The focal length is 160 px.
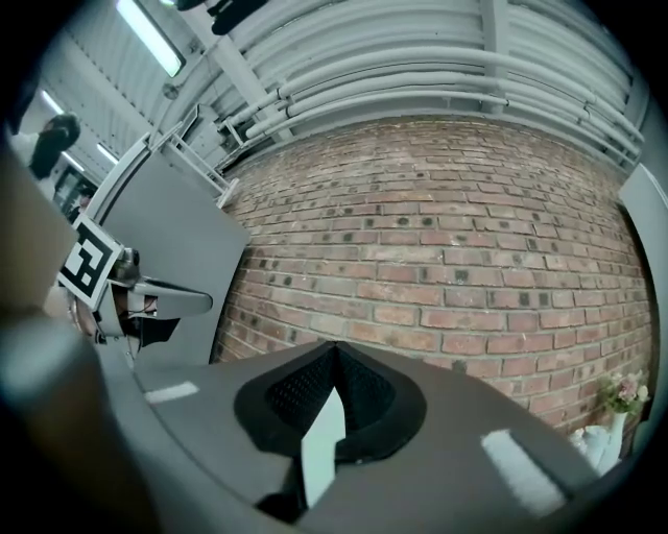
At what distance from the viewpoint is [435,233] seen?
16.86 inches

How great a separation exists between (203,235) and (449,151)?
1.06 metres

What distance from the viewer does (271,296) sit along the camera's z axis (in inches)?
21.66

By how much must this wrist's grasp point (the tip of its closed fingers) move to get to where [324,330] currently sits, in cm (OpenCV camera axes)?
(-2.7, 13.9, 32.9)

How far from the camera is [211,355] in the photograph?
54.5cm

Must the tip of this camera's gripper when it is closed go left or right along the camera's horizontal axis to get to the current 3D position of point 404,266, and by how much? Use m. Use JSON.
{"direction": "right", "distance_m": 0.203}

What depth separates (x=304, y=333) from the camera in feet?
1.48

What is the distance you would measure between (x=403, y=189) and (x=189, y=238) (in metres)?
0.77

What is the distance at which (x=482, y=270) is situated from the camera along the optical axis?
33.7 centimetres

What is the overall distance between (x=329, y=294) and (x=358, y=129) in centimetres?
108.7

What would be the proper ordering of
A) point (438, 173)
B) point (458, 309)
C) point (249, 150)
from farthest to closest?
point (249, 150)
point (438, 173)
point (458, 309)

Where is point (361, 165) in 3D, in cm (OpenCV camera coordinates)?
(12.4, -47.3, 67.4)

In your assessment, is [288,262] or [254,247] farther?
[254,247]

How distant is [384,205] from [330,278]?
0.32 metres

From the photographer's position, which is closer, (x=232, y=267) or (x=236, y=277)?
(x=232, y=267)

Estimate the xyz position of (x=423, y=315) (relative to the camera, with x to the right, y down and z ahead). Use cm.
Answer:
(22.2, 13.0, 35.9)

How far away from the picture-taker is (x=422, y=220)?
0.46 metres

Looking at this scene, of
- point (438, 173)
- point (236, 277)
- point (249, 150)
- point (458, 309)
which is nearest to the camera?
point (458, 309)

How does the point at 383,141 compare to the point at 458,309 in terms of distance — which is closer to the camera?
the point at 458,309

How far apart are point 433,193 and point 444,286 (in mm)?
338

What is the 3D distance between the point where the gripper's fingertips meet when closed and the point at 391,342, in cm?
32.8

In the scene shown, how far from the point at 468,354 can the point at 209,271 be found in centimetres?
82.1

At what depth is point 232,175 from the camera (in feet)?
4.67

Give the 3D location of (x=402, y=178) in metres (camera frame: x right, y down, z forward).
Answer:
(0.266, -0.341, 0.556)

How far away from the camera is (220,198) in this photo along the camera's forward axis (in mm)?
942

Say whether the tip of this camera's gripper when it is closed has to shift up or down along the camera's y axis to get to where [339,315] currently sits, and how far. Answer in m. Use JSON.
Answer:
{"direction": "down", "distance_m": 0.094}

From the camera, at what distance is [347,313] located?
432mm
